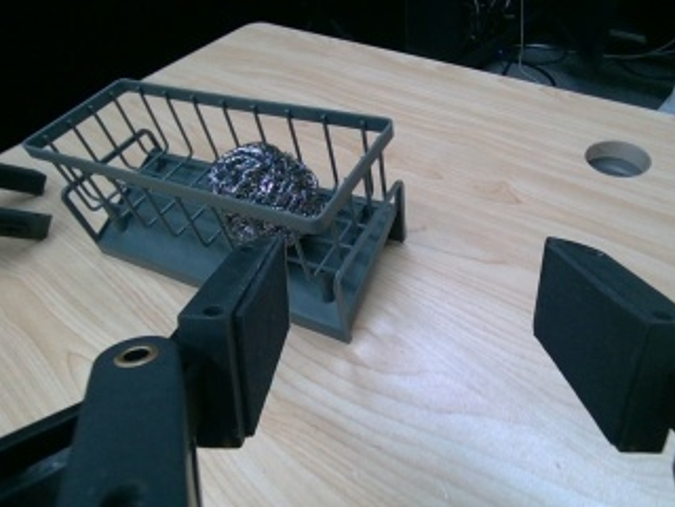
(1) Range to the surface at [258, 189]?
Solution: About 0.253 meters
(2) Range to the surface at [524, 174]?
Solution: About 0.364 meters
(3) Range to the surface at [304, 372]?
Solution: About 0.278 meters
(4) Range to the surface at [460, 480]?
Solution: About 0.221 meters
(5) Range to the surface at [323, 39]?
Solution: About 0.607 meters
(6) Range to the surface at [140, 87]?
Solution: About 0.355 meters
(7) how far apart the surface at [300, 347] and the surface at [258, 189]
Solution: About 0.103 meters
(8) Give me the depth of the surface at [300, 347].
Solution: About 0.290 meters
